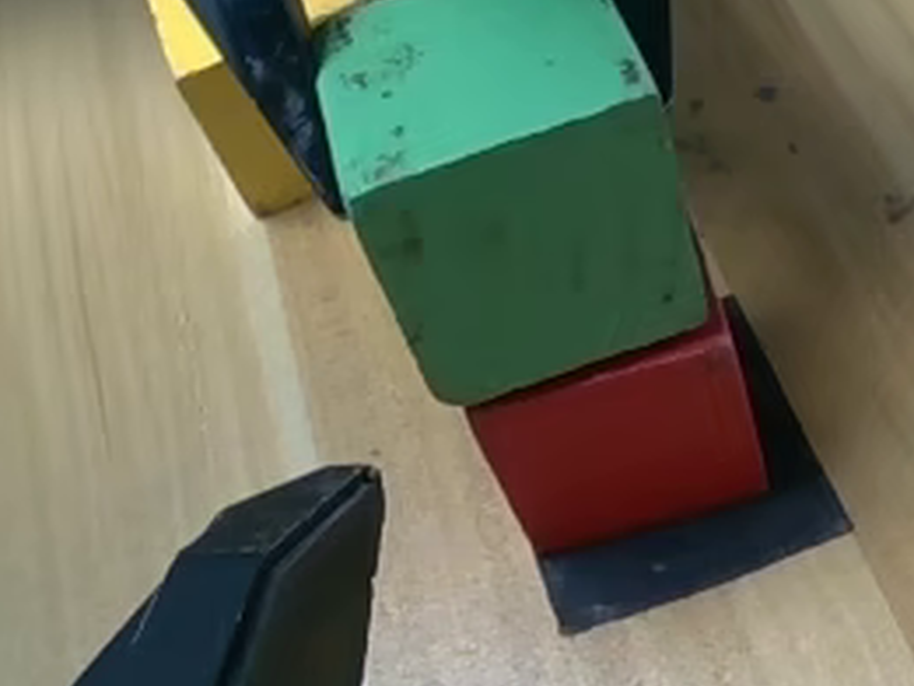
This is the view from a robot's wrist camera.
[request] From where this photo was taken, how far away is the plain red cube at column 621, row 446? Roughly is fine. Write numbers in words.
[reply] twenty-one centimetres
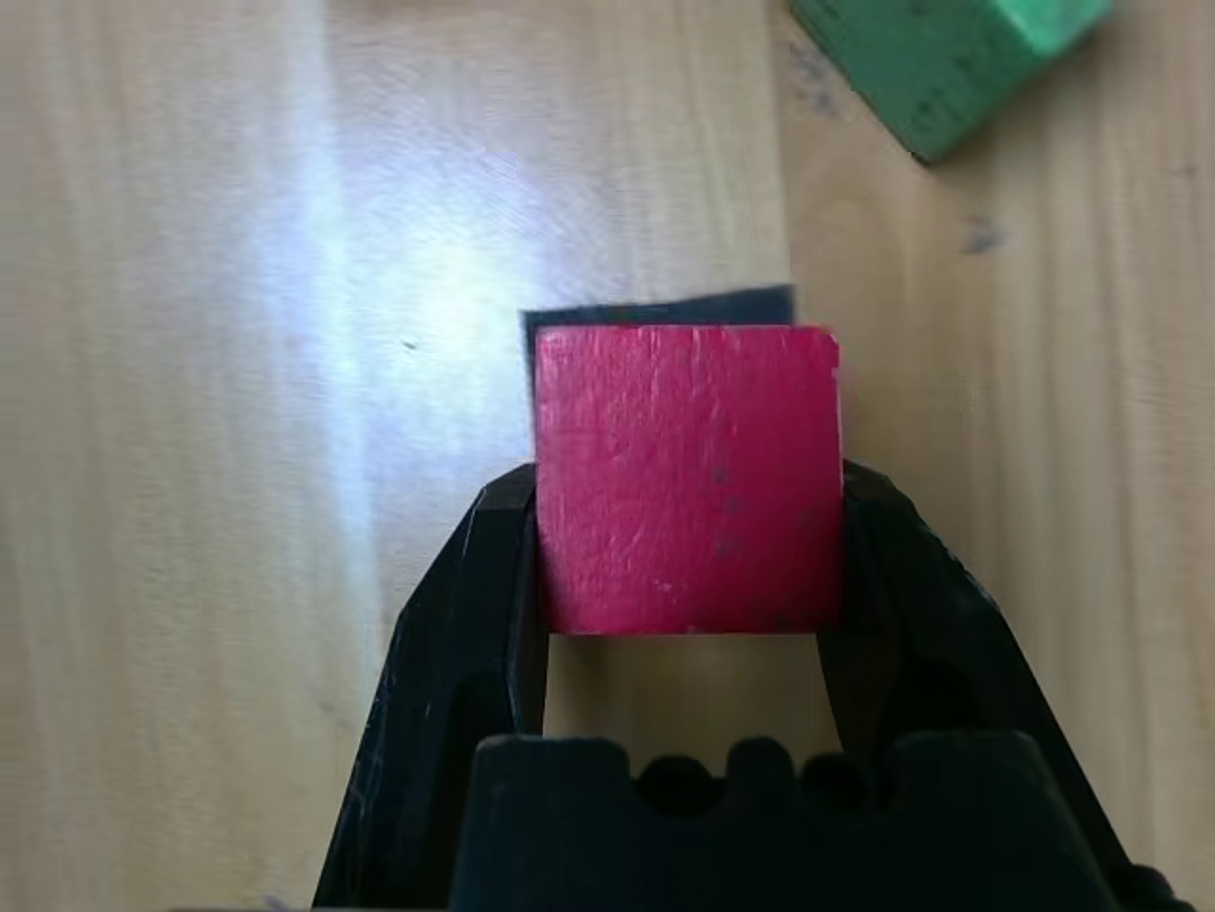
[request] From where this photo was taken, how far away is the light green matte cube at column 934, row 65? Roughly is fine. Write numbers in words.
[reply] twelve centimetres
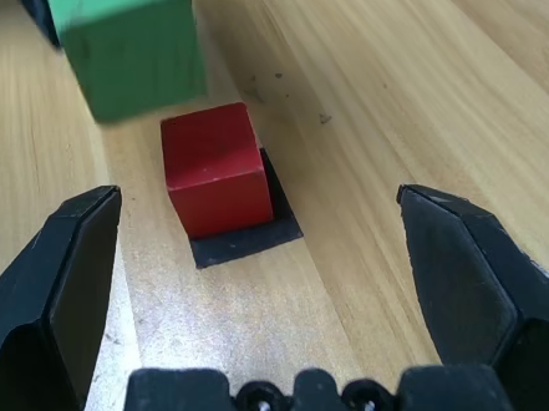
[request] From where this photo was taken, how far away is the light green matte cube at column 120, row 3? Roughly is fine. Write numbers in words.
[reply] fourteen centimetres
